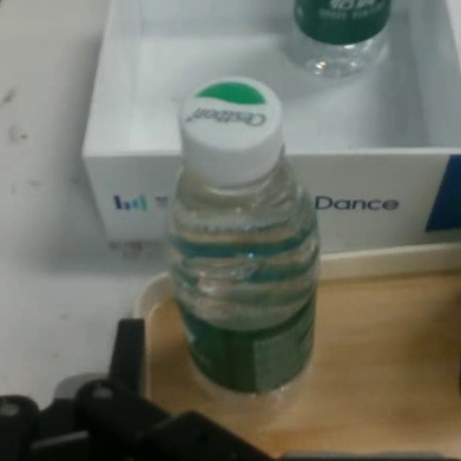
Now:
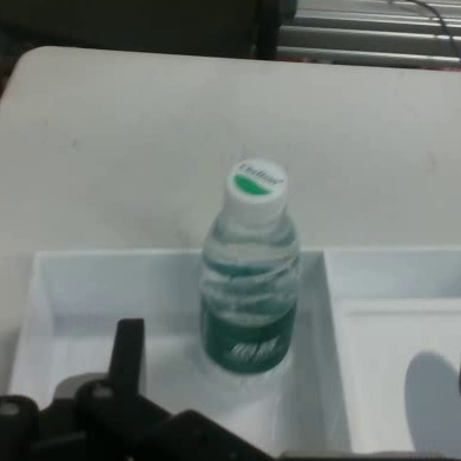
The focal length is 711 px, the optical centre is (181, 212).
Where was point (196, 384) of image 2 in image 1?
[284, 74]
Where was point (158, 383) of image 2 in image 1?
[246, 74]
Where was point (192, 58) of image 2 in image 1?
out of view
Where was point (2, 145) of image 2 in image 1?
out of view
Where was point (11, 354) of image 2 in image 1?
[98, 54]
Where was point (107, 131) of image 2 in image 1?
out of view
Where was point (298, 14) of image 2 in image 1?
out of view
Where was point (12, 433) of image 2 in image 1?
on the gripper
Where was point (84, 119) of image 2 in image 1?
out of view
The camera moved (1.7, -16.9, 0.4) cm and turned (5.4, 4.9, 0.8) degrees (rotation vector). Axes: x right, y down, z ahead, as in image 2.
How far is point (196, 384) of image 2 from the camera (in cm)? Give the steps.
In image 1: (284, 74)
Lens distortion: small
Without the rotation = (284, 74) rotated by (-5.4, -4.9, -0.8) degrees = (220, 142)
Parallax in y = 142 - 384 = -242 px
Pixels from centre = 142 - 212 = -70 px
Depth = (focal length * move down - pixels from centre * move ahead) / parallax = (711 * (-16.9) - (-70) * 0.4) / (-242) = (-12015.9 - (-28)) / (-242) = -11987.9 / (-242) = 49.5 cm
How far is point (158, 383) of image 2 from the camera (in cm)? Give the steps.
In image 1: (246, 74)
Lens distortion: small
Without the rotation = (246, 74) rotated by (-5.4, -4.9, -0.8) degrees = (183, 142)
Parallax in y = 142 - 383 = -241 px
Pixels from centre = 142 - 212 = -70 px
Depth = (focal length * move down - pixels from centre * move ahead) / parallax = (711 * (-16.9) - (-70) * 0.4) / (-241) = (-12015.9 - (-28)) / (-241) = -11987.9 / (-241) = 49.7 cm
